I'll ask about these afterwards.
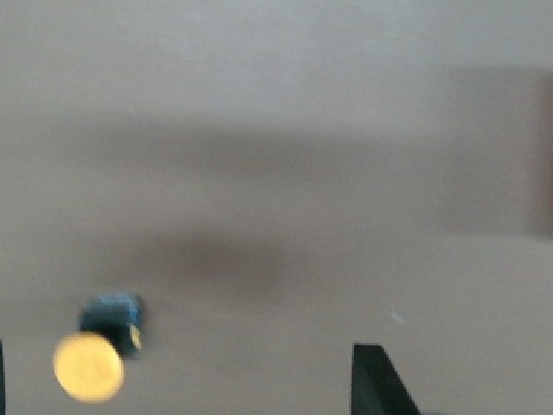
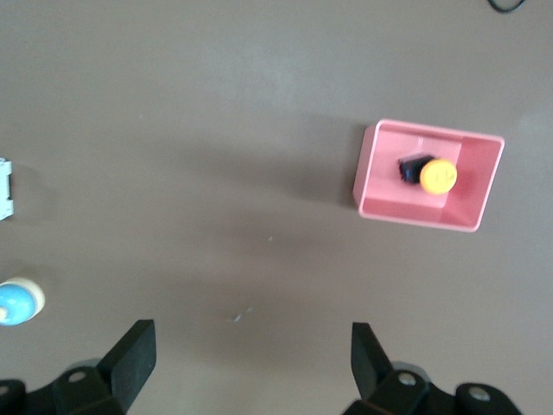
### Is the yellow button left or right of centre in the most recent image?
right

